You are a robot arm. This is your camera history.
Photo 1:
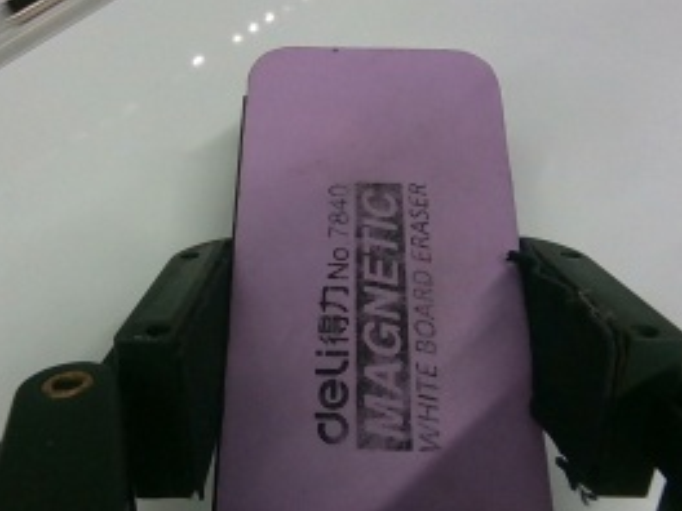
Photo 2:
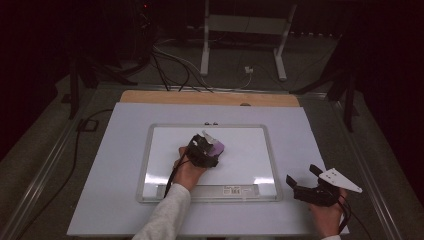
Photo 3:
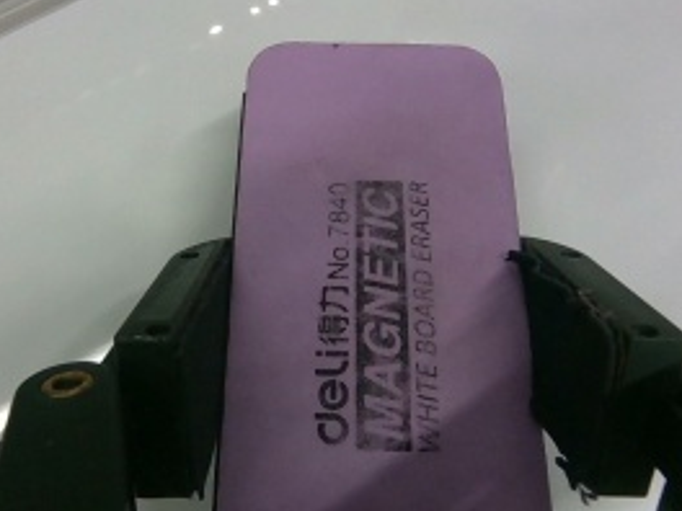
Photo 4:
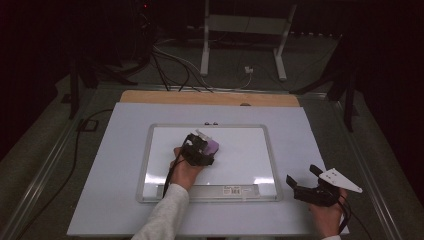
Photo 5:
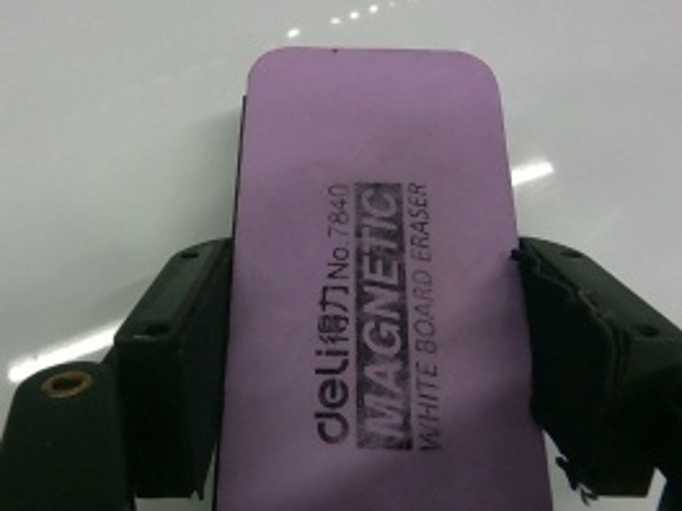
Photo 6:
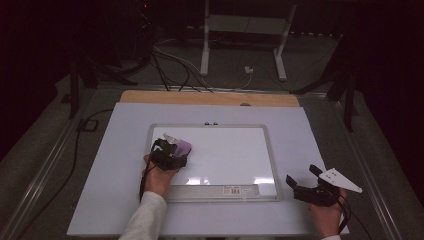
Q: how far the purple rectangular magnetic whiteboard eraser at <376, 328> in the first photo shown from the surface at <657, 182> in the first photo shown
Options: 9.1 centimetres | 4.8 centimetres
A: 9.1 centimetres
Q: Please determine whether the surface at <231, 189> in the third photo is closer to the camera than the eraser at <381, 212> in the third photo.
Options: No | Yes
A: No
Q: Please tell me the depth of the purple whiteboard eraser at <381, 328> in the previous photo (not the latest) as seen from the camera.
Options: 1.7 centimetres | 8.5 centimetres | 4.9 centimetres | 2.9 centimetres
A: 8.5 centimetres
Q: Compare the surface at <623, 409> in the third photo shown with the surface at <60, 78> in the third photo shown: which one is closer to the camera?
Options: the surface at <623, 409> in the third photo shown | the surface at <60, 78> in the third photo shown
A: the surface at <623, 409> in the third photo shown
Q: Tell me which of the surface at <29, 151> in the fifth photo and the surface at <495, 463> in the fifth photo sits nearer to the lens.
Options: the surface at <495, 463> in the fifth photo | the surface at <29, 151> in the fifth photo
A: the surface at <495, 463> in the fifth photo
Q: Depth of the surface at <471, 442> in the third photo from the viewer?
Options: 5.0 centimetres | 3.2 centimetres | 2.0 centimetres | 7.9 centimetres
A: 7.9 centimetres
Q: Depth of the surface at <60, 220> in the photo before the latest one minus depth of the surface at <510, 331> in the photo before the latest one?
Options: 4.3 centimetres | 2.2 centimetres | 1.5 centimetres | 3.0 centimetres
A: 4.3 centimetres
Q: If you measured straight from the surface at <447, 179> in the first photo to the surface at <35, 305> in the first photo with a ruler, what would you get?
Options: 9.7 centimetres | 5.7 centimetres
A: 9.7 centimetres
